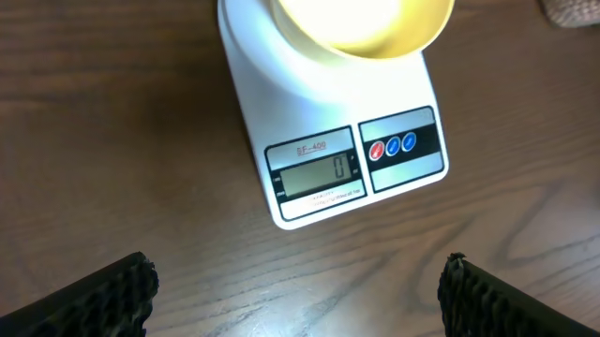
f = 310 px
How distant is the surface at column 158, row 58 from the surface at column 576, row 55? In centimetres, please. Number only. 40.3
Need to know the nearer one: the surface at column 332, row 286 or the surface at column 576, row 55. surface at column 332, row 286
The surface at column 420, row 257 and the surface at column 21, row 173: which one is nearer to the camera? surface at column 21, row 173
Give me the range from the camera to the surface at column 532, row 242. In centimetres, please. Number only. 28.3
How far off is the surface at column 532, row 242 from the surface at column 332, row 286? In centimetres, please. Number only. 20.0
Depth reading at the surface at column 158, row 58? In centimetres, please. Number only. 22.0
